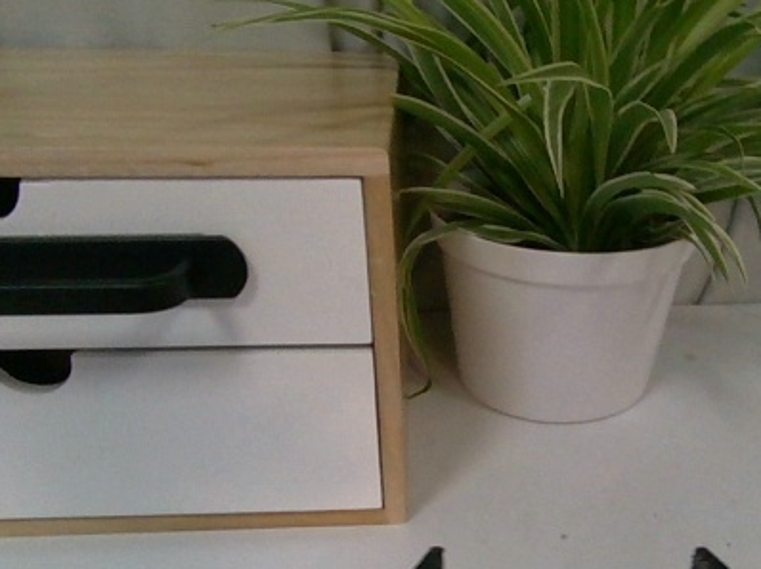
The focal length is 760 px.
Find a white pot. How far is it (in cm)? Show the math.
Location: (559, 329)
Edges: (454, 325), (661, 333)
Size in pixels = √((661 − 454)² + (333 − 325)²) = 207 px
True size ≈ 13.5 cm
Distance = focal length × true size / size in pixels = 760 × 13.5 / 207 = 49.6 cm
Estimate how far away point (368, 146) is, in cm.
31.3
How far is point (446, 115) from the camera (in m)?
0.419
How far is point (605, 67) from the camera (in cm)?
37.6
